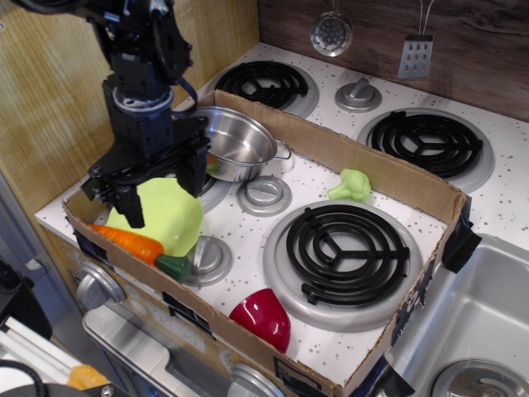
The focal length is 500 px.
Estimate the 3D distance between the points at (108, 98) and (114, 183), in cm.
6.1
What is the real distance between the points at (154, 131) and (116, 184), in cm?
4.9
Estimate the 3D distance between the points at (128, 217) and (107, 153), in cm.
5.1
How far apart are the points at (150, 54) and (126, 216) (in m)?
0.128
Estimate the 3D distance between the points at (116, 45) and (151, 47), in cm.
2.3
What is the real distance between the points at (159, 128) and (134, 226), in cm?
8.5
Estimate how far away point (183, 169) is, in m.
0.419
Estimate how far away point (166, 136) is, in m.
0.365
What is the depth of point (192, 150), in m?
0.399
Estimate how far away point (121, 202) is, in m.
0.368
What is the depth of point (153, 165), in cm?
38.5
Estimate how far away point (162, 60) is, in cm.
31.0
